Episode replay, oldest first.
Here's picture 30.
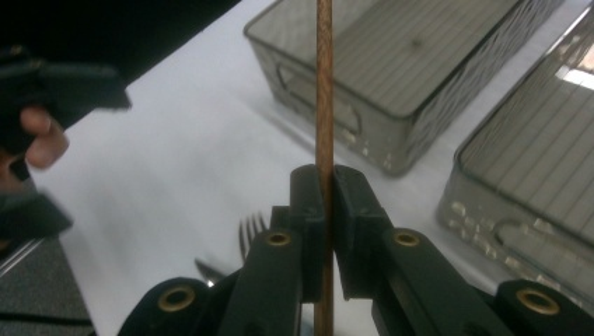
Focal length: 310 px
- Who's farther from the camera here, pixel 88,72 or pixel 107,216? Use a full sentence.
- Of pixel 88,72 and pixel 107,216, the camera is farther from pixel 107,216.
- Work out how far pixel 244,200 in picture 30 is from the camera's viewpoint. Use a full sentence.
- Pixel 244,200 in picture 30 sits 0.252 m from the camera.
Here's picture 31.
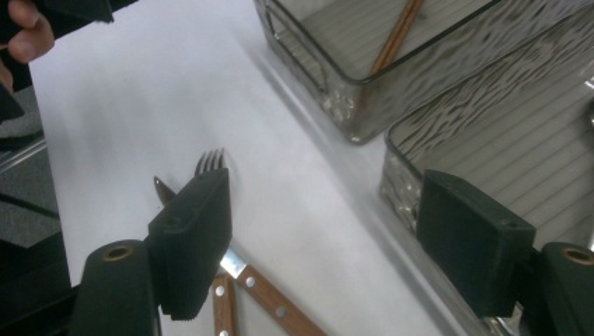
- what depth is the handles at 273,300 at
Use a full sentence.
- The handles at 273,300 appear at a camera distance of 0.191 m.
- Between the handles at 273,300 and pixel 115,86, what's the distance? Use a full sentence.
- The direct distance between the handles at 273,300 and pixel 115,86 works out to 0.266 m.
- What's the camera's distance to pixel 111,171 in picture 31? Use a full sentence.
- The range from the camera to pixel 111,171 in picture 31 is 0.267 m.
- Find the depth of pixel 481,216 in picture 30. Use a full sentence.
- Pixel 481,216 in picture 30 sits 0.160 m from the camera.
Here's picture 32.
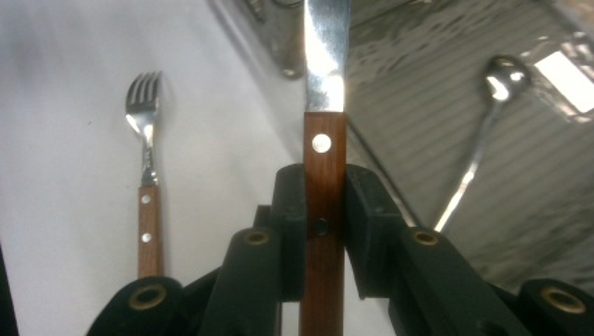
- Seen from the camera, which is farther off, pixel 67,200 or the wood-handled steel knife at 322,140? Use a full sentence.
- Between pixel 67,200 and the wood-handled steel knife at 322,140, the one lying at greater depth is pixel 67,200.
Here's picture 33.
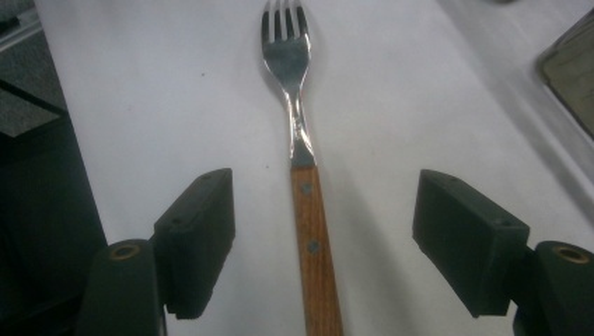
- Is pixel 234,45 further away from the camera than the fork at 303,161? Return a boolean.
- true
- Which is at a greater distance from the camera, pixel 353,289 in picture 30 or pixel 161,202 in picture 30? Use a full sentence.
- Ranking pixel 353,289 in picture 30 and pixel 161,202 in picture 30 by depth, the farther comes out as pixel 161,202 in picture 30.
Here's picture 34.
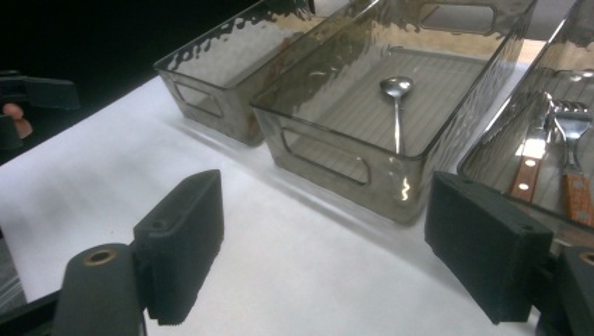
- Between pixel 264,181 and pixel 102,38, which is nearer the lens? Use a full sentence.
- From the camera's viewpoint, the closer of pixel 102,38 and pixel 264,181 is pixel 264,181.
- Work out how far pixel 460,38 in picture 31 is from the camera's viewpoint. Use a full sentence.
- Along the camera's viewing axis, pixel 460,38 in picture 31 is 0.185 m out.
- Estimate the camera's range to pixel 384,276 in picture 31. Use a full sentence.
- From where the picture was taken, pixel 384,276 in picture 31 is about 0.197 m away.
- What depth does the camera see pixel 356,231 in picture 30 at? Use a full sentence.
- The distance from the camera to pixel 356,231 in picture 30 is 0.070 m.
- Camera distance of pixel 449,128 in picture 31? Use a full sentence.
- From where the picture was taken, pixel 449,128 in picture 31 is about 0.206 m away.
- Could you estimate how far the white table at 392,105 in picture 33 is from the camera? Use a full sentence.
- Measured from the camera, the white table at 392,105 in picture 33 is 0.156 m away.
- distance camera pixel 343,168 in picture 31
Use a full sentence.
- The camera's distance to pixel 343,168 in picture 31 comes out to 0.232 m.
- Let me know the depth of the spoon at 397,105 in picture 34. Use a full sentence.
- The spoon at 397,105 in picture 34 is at a depth of 0.332 m.
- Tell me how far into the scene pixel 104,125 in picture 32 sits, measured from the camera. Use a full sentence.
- Relative to the camera, pixel 104,125 in picture 32 sits at a depth of 0.243 m.
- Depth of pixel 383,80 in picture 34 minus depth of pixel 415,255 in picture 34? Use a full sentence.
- Along the viewing axis, pixel 383,80 in picture 34 lies beyond pixel 415,255 in picture 34 by 0.148 m.
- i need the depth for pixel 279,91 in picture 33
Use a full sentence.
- Looking through the camera, pixel 279,91 in picture 33 is about 0.165 m away.
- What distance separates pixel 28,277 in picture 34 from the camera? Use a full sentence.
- Pixel 28,277 in picture 34 sits 0.280 m from the camera.
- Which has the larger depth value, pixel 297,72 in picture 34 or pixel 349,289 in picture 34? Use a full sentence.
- Between pixel 297,72 in picture 34 and pixel 349,289 in picture 34, the one lying at greater depth is pixel 297,72 in picture 34.
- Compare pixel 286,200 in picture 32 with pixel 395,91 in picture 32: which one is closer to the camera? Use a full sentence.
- Looking at pixel 286,200 in picture 32 and pixel 395,91 in picture 32, what sits nearer the lens is pixel 286,200 in picture 32.
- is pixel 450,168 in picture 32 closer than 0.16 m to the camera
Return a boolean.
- false
